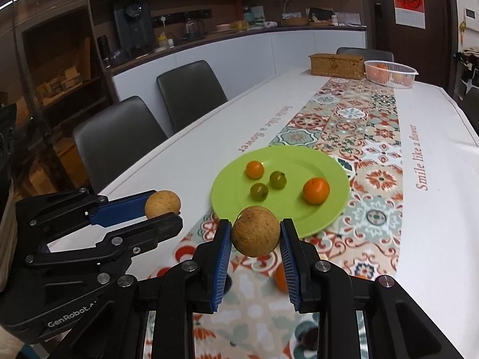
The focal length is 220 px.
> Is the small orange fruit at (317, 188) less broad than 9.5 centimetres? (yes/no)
yes
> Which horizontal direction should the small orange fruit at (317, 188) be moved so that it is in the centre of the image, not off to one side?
left
